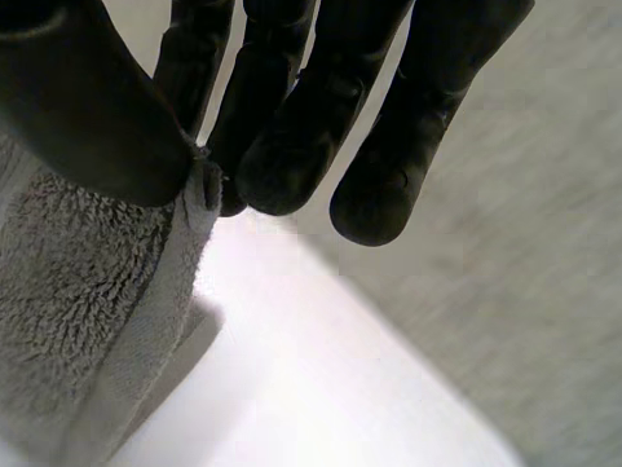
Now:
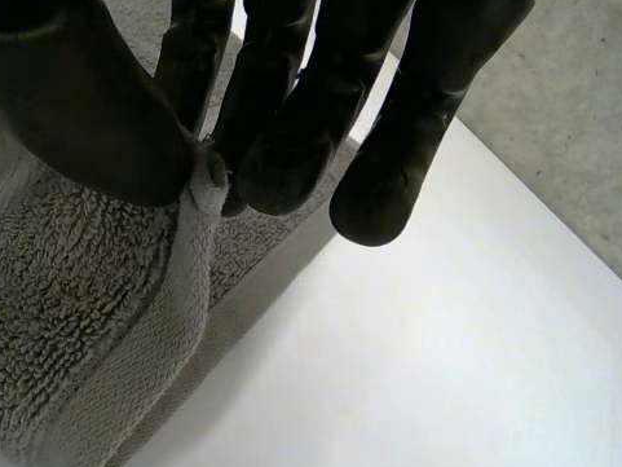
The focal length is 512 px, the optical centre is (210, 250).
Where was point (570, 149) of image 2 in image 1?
[405, 282]
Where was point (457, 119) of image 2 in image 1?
[315, 255]
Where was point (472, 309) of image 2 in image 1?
[297, 450]
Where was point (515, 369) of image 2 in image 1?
out of view
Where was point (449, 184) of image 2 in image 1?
[299, 321]
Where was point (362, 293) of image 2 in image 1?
[189, 450]
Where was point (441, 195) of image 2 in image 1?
[289, 334]
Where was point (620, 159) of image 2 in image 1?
[442, 292]
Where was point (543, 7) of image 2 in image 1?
hidden
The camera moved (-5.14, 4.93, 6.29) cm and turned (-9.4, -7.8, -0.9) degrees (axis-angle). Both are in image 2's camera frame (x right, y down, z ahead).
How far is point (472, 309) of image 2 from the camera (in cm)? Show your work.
Match in image 1: (297, 450)
Lens distortion: small
With the camera's turn undone = (297, 450) rotated by (9.4, 7.8, 0.9) degrees = (362, 365)
Parallax in x = 362 - 472 = -110 px
Pixels from centre = 362 - 210 = 152 px
Depth = (focal length × move right - pixels from centre × move ahead) / parallax = (512 × (-5.14) - 152 × 6.29) / (-110) = (-2631.68 - 956.08) / (-110) = -3587.76 / (-110) = 32.6 cm
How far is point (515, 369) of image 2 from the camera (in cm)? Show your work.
Match in image 1: out of view, so can't triangulate
Depth ≈ 30.5 cm
